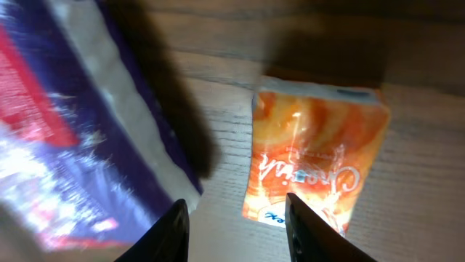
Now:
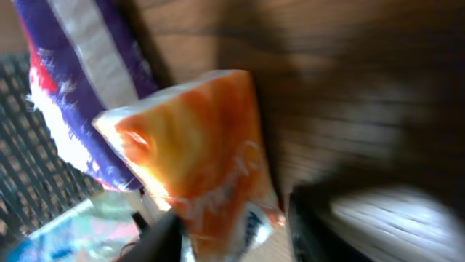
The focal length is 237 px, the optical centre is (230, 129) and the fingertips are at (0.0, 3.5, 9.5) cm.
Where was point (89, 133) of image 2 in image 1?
[130, 191]
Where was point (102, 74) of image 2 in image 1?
[132, 119]
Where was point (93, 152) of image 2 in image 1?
[119, 209]
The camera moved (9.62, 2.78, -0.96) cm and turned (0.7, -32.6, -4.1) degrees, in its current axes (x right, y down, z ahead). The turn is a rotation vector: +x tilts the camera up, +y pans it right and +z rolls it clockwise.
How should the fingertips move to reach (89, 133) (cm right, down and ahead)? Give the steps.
Match in image 1: (130, 191)
Lens distortion: small
Without the rotation = (130, 191) rotated by (-0.7, 32.6, 4.1) degrees = (266, 188)
Disparity in x = 266 − 89 = 177 px
Pixels from centre = 266 − 230 = 36 px
Depth = (focal length × move right − pixels from centre × move ahead) ÷ disparity = (237 × 9.62 − 36 × (-0.96)) ÷ 177 = (2279.94 − (-34.56)) ÷ 177 = 2314.5 ÷ 177 = 13.1 cm
Right of the camera = (x − centre x) × depth ÷ focal length = (89 − 230) × 13.1 ÷ 237 = -7.8 cm
Down from the camera = (y − centre y) × depth ÷ focal length = (133 − 129) × 13.1 ÷ 237 = 0.2 cm
From the fingertips = (right, down, depth) − fingertips = (-7.8, 0.2, 13.1) − (0.0, 3.5, 9.5) = (-7.8, -3.3, 3.6) cm
If I closed now, would that point be between the fingertips? no
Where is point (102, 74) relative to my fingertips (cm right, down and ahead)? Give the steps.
Match in image 1: (132, 119)
Lens distortion: small
Without the rotation = (132, 119) rotated by (-0.7, 32.6, 4.1) degrees = (273, 121)
Disparity in x = 273 − 102 = 171 px
Pixels from centre = 273 − 230 = 43 px
Depth = (focal length × move right − pixels from centre × move ahead) ÷ disparity = (237 × 9.62 − 43 × (-0.96)) ÷ 171 = (2279.94 − (-41.28)) ÷ 171 = 2321.22 ÷ 171 = 13.6 cm
Right of the camera = (x − centre x) × depth ÷ focal length = (102 − 230) × 13.6 ÷ 237 = -7.3 cm
Down from the camera = (y − centre y) × depth ÷ focal length = (74 − 129) × 13.6 ÷ 237 = -3.2 cm
From the fingertips = (right, down, depth) − fingertips = (-7.3, -3.2, 13.6) − (0.0, 3.5, 9.5) = (-7.3, -6.7, 4.1) cm
If I closed now, would that point be between the fingertips? no
